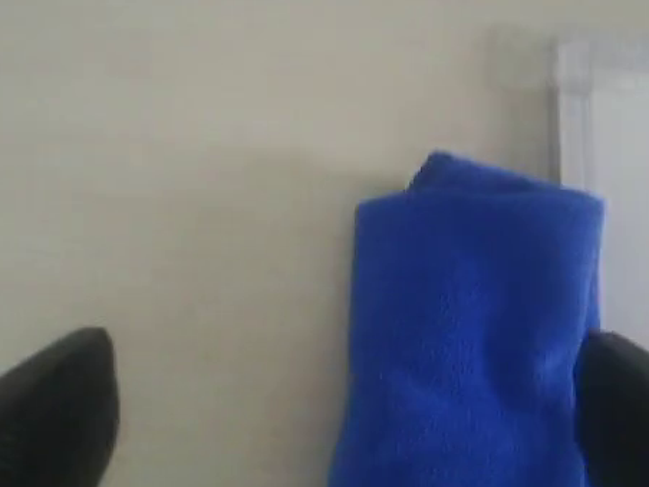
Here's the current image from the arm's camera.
Which is at less depth: the surface at (x=69, y=117) or the surface at (x=451, y=344)?
[A] the surface at (x=451, y=344) [B] the surface at (x=69, y=117)
A
Distance of the surface at (x=374, y=401) relative to the surface at (x=69, y=117)?
[A] 16 cm [B] 38 cm [C] 58 cm [D] 24 cm
A
From this vantage point, how far off is the surface at (x=421, y=22)?
[A] 11 cm [B] 21 cm [C] 15 cm [D] 29 cm
D
Please determine whether the surface at (x=295, y=244) is closer to the camera than the surface at (x=374, y=401).
[A] Yes [B] No
B
What's the distance to the surface at (x=392, y=474) from the camera position?
[A] 56 cm [B] 35 cm [C] 21 cm [D] 91 cm
C
